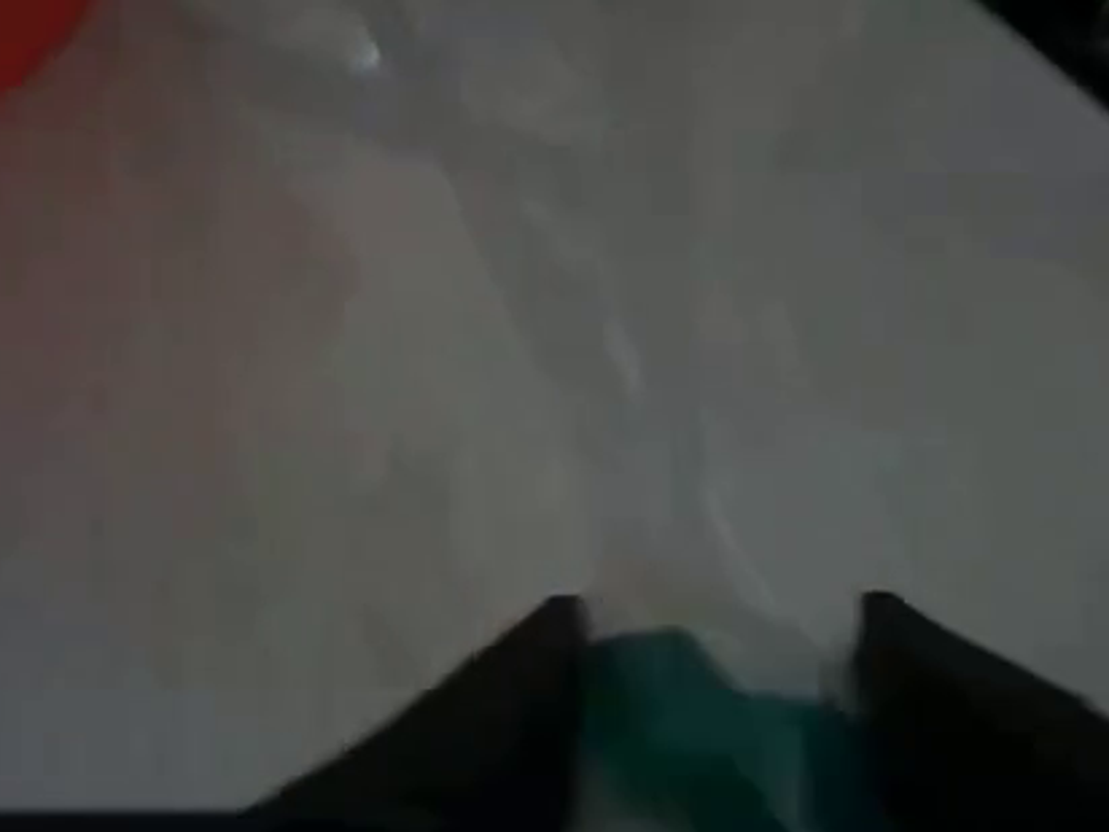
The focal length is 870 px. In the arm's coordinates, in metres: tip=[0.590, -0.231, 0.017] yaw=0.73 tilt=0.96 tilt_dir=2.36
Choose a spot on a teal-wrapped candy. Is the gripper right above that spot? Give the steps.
Teal-wrapped candy: at (714, 741)
Going straight down, the gripper lands at: (733, 645)
Gap right in the picture ≈ -0.003 m
Gap up in the picture ≈ -0.014 m
Picture right, in the arm's axes = (cos(yaw), sin(yaw)) = (cos(0.73), sin(0.73)) = (0.745, 0.667)
Picture up, in the arm's axes = (-sin(yaw), cos(yaw)) = (-0.667, 0.745)
Move = gap right · picture right + gap up · picture up = -0.003 · (0.745, 0.667) + (-0.014) · (-0.667, 0.745) = (0.007, -0.012) m
Target = tip + move = (0.590, -0.231) + (0.007, -0.012) = (0.597, -0.243) m
Distance to move = √(0.007² + (-0.012)²) = 0.014 m
Lined up (within 0.02 m)? 0.014 < 0.02, so yes
